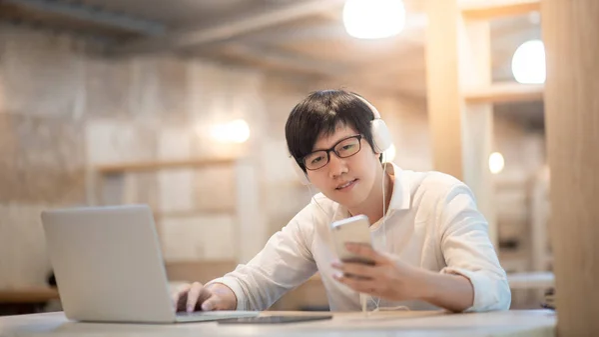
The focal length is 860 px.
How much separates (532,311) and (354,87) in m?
8.31

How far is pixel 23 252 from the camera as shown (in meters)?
7.16

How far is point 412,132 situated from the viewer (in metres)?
11.1

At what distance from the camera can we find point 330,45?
8.53 metres

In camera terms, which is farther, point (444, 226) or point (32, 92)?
point (32, 92)

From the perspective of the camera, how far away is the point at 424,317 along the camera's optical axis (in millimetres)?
1825

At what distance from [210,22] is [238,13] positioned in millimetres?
356

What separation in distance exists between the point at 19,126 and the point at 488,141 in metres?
4.75

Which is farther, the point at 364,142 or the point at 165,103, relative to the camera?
the point at 165,103

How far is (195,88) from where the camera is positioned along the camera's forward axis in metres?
8.57

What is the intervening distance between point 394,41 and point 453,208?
630 cm

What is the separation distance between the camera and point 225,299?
231 cm

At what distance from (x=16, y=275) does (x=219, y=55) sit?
295 cm

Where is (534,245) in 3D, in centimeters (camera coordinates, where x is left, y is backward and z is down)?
(-276, -1009, 90)

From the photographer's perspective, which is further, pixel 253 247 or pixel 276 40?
pixel 276 40

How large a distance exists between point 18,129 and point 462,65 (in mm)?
4753

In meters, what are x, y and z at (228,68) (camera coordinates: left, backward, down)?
(0.74, -8.95, -1.04)

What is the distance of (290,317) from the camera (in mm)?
1864

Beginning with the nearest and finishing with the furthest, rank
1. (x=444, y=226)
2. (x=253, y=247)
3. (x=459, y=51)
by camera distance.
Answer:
(x=444, y=226) → (x=459, y=51) → (x=253, y=247)

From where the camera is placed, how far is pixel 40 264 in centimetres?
730

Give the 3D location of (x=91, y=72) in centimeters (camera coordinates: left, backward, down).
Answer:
(187, -775, -86)

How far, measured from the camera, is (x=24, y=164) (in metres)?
7.18

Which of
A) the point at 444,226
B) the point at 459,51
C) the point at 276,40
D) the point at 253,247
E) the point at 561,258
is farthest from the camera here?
the point at 276,40
